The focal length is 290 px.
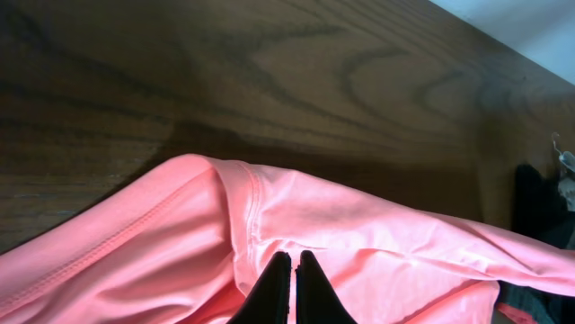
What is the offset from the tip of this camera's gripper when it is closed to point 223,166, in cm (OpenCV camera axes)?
(-3.5, -3.2, 6.1)

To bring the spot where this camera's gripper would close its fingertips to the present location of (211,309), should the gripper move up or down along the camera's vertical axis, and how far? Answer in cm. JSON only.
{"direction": "down", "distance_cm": 4.9}

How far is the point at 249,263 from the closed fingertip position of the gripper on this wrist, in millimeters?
86

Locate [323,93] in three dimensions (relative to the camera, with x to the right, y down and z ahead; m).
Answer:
(0.026, -0.053, 0.222)

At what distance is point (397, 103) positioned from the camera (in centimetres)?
27.5

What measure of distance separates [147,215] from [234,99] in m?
0.083

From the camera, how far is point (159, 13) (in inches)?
6.13

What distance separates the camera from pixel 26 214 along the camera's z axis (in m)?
0.124

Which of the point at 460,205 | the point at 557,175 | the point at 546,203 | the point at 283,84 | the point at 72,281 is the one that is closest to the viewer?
the point at 72,281

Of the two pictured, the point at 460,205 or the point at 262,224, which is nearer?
the point at 262,224

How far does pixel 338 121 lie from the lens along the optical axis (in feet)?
0.756

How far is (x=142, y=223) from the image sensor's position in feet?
0.478

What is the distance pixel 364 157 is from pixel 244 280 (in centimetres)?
13.8

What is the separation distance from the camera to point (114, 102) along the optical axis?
0.470 feet

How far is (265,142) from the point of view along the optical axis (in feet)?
0.632

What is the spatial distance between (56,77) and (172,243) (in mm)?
94

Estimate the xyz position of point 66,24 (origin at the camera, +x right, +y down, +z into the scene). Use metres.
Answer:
(-0.103, -0.064, 0.133)

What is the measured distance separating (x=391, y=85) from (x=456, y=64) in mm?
134

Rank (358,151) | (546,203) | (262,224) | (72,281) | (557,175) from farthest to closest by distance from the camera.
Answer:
(557,175)
(546,203)
(358,151)
(262,224)
(72,281)

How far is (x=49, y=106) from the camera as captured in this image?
129 mm

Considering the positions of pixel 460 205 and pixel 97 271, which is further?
pixel 460 205

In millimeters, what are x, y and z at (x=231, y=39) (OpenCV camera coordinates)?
(-36, -76, 179)

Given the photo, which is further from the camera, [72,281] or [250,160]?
[250,160]

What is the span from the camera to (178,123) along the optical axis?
161mm

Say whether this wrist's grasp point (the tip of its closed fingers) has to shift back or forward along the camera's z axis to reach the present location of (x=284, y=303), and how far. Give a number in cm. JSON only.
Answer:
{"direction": "back", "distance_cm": 2.7}

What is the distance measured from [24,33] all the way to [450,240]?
26.8 cm

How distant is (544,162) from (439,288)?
0.393 m
